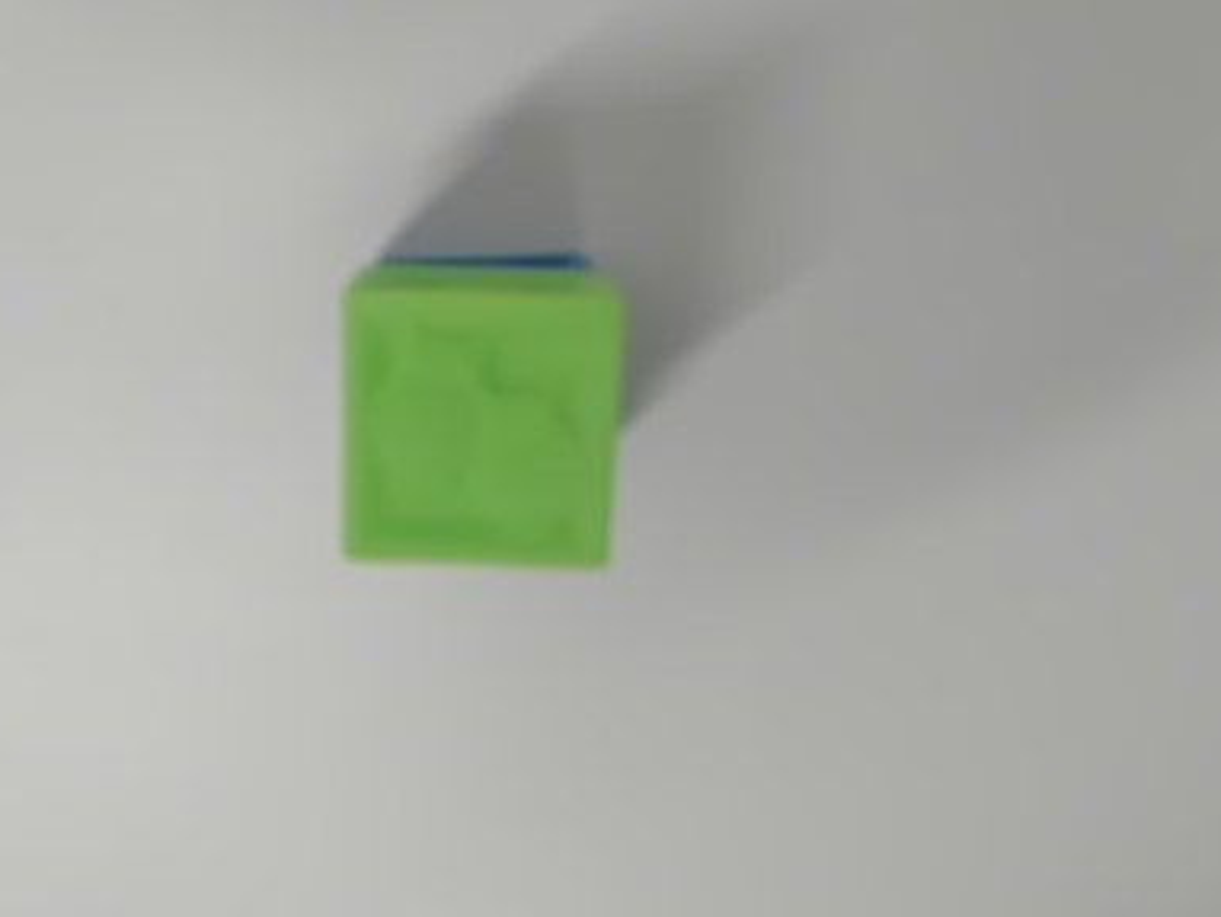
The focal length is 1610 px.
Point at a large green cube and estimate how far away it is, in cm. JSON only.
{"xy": [484, 372], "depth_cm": 31.6}
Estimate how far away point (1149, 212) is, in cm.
40.5
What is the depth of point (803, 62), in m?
0.396
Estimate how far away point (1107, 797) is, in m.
0.453
